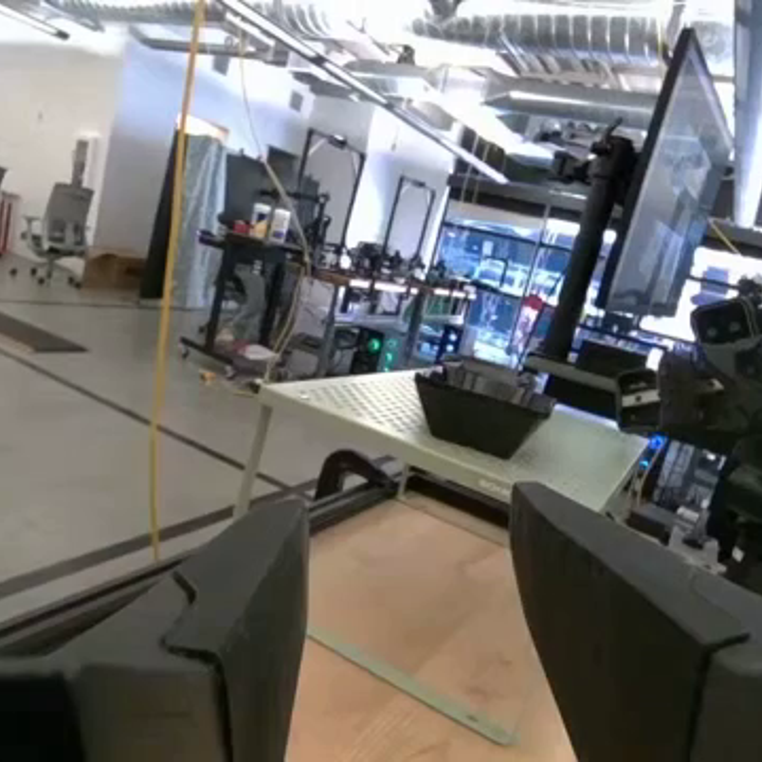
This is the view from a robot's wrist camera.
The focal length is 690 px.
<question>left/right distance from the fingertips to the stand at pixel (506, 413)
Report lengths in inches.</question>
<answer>right: 3.6</answer>
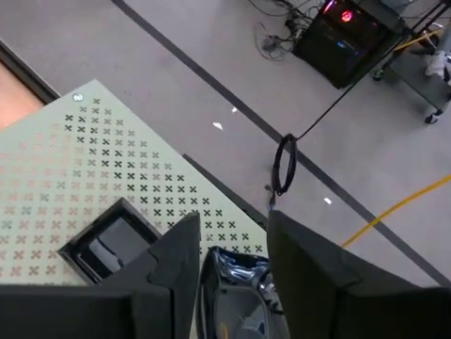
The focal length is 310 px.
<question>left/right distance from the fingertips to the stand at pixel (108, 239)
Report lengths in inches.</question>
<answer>left: 3.2</answer>
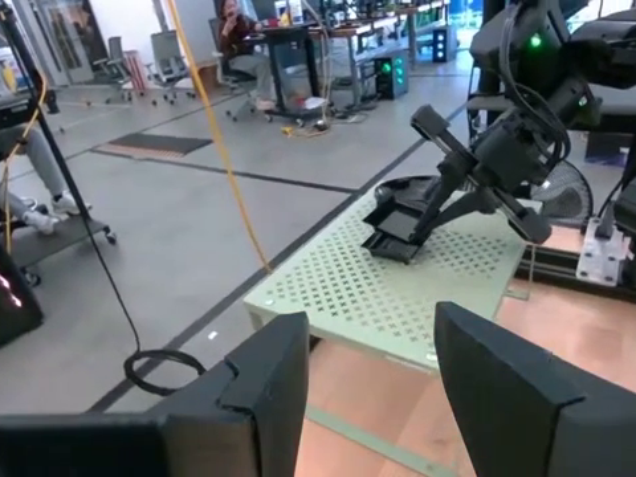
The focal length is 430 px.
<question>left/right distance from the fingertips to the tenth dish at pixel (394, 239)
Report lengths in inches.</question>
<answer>right: 2.5</answer>
